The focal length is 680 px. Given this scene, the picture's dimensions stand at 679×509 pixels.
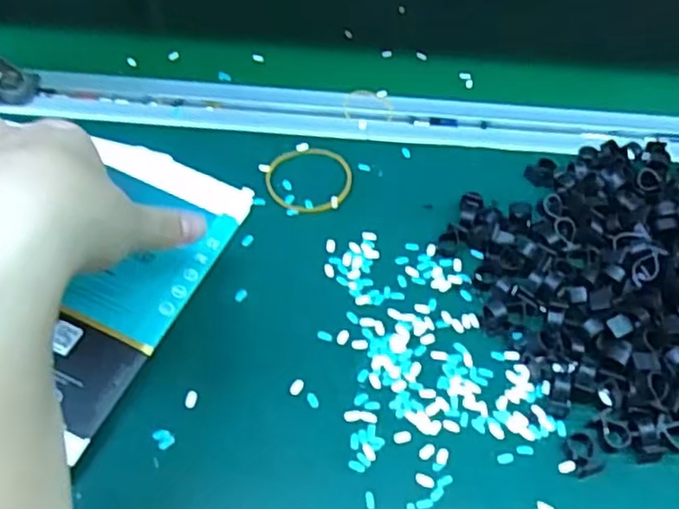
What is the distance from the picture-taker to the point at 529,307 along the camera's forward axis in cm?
33.5

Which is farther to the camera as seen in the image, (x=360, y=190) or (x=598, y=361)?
(x=360, y=190)

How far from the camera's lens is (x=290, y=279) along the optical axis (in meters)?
0.346

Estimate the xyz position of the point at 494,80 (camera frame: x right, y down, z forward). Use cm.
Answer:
(10.4, -11.7, 45.5)

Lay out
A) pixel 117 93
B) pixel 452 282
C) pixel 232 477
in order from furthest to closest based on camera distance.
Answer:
pixel 117 93, pixel 452 282, pixel 232 477

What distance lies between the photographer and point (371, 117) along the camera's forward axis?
1.385 feet

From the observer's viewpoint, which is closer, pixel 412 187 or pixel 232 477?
pixel 232 477

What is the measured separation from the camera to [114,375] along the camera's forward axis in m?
0.304

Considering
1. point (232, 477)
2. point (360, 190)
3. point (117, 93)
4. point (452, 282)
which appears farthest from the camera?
point (117, 93)

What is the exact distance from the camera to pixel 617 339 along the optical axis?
1.038 feet

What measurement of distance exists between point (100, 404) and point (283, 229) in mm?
129

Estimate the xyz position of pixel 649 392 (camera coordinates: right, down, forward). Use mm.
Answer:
(137, 61, 300)

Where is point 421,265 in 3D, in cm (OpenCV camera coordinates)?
(4.3, 0.6, 35.4)

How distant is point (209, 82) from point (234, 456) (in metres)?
0.251

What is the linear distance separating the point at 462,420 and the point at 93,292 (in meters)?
0.179

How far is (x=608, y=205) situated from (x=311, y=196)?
161mm

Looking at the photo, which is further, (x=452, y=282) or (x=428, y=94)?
(x=428, y=94)

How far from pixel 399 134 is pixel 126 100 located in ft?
0.573

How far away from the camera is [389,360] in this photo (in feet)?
1.049

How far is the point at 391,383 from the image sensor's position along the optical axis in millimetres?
312

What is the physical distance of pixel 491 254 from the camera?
35.0 centimetres

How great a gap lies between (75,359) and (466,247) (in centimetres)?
20.1

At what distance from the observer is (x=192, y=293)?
335mm
